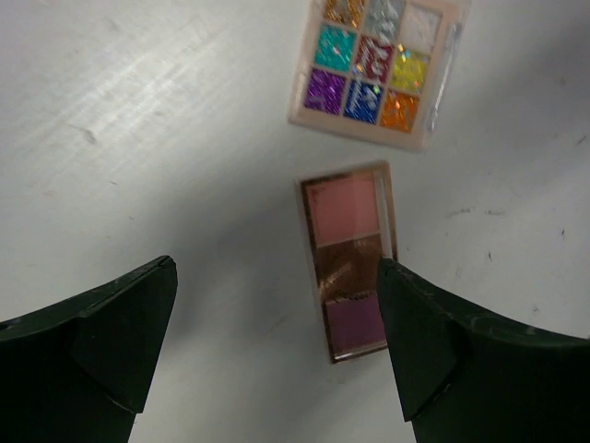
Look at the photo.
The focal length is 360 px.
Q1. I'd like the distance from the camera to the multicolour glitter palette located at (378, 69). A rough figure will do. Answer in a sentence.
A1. As far as I can tell, the multicolour glitter palette located at (378, 69) is 17 centimeters from the camera.

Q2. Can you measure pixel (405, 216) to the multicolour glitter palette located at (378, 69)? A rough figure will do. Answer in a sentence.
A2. A straight line from pixel (405, 216) to the multicolour glitter palette located at (378, 69) would be 8 centimeters long.

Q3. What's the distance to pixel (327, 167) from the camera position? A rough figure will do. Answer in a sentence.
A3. Pixel (327, 167) is at a depth of 18 centimeters.

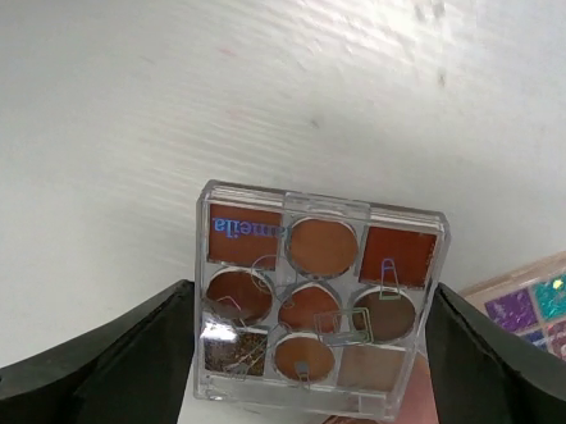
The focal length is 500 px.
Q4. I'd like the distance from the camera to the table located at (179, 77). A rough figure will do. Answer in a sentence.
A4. As far as I can tell, the table located at (179, 77) is 19 centimeters from the camera.

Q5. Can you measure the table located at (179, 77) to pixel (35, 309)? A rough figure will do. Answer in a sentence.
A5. A straight line from the table located at (179, 77) to pixel (35, 309) would be 12 centimeters long.

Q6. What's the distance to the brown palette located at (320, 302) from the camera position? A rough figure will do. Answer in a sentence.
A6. The brown palette located at (320, 302) is at a depth of 14 centimeters.

